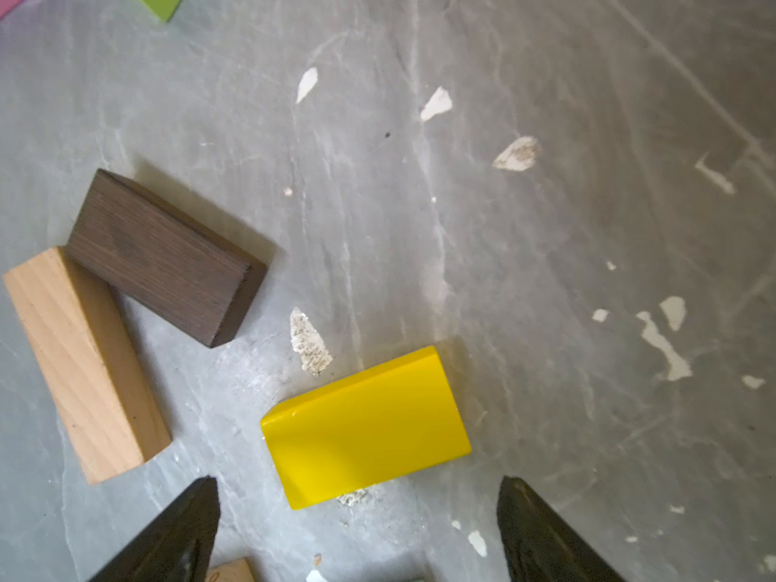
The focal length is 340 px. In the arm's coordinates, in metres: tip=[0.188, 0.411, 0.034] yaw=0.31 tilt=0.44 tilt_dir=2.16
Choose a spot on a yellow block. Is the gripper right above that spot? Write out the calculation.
Yellow block: at (372, 428)
Spot straight below the gripper: (356, 479)
Offset right in the image ≈ 0.005 m
Offset up in the image ≈ 0.015 m
Image right, in the arm's axes = (cos(yaw), sin(yaw)) = (cos(0.31), sin(0.31)) = (0.952, 0.305)
Image up, in the arm's axes = (-sin(yaw), cos(yaw)) = (-0.305, 0.952)
Move = offset right × image right + offset up × image up = 0.005 × (0.952, 0.305) + 0.015 × (-0.305, 0.952) = (0.000, 0.016) m
Target = tip + move = (0.188, 0.411) + (0.000, 0.016) = (0.188, 0.427) m
Distance to move = √(0.000² + 0.016²) = 0.016 m
Lined up (within 0.02 m)? 0.016 < 0.02, so yes
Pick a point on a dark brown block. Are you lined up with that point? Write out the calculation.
Dark brown block: at (137, 241)
Spot straight below the gripper: (356, 479)
Offset right in the image ≈ -0.070 m
Offset up in the image ≈ 0.067 m
Image right, in the arm's axes = (cos(yaw), sin(yaw)) = (cos(0.31), sin(0.31)) = (0.952, 0.305)
Image up, in the arm's axes = (-sin(yaw), cos(yaw)) = (-0.305, 0.952)
Move = offset right × image right + offset up × image up = -0.070 × (0.952, 0.305) + 0.067 × (-0.305, 0.952) = (-0.087, 0.042) m
Target = tip + move = (0.188, 0.411) + (-0.087, 0.042) = (0.101, 0.453) m
Distance to move = √((-0.087)² + 0.042²) = 0.097 m
Lined up (within 0.02 m)? 0.097 ≥ 0.02, so no
